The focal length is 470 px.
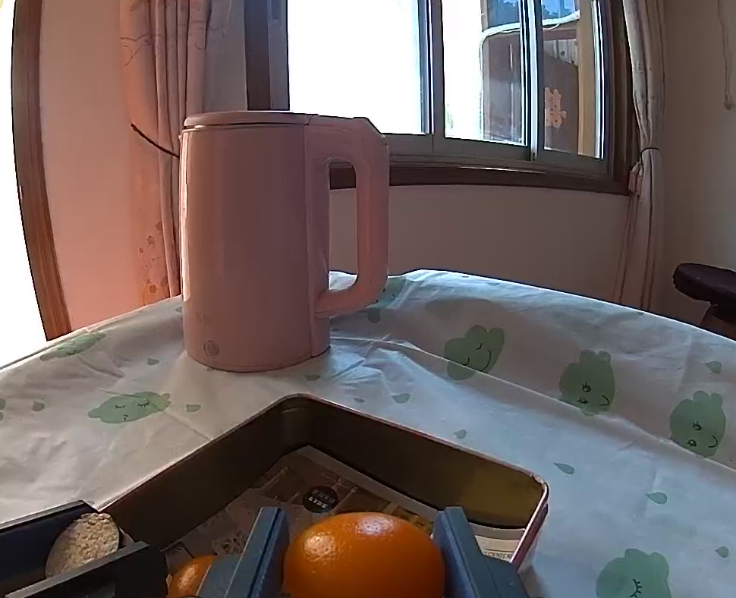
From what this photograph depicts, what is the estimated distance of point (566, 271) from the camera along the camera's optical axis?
184.7 centimetres

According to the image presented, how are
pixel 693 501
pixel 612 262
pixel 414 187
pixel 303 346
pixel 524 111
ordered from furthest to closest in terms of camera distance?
pixel 612 262
pixel 524 111
pixel 414 187
pixel 303 346
pixel 693 501

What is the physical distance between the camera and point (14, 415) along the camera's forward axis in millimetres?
286

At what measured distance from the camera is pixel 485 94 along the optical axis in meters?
1.567

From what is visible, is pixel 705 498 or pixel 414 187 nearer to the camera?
pixel 705 498

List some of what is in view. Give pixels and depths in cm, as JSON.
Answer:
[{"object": "pink kettle", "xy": [269, 241], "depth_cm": 36.1}, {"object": "orange", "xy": [364, 579], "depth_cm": 8.4}]

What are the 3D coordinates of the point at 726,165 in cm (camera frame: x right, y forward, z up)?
(174.1, 174.2, 77.5)

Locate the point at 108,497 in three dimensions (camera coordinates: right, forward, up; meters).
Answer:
(-0.151, 0.221, -0.108)

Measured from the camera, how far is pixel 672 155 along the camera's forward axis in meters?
1.947

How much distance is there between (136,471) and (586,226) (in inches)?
78.46

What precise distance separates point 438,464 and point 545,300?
8.44 inches

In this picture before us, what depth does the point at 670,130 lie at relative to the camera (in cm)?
192.3

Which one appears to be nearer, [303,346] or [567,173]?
[303,346]

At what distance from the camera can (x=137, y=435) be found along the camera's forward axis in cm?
28.6

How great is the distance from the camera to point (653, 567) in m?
0.167

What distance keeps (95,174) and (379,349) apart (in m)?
0.817

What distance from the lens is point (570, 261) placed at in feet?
6.079

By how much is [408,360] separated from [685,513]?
239mm
